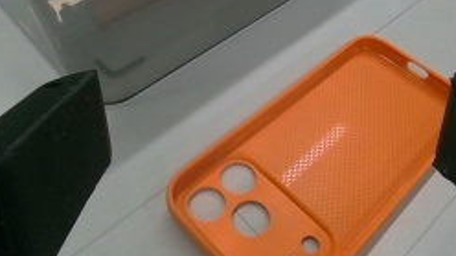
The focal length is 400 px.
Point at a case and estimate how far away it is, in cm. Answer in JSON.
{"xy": [326, 174], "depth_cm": 18.5}
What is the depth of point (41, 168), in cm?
7.3
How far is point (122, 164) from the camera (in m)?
0.19
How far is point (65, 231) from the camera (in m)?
0.08
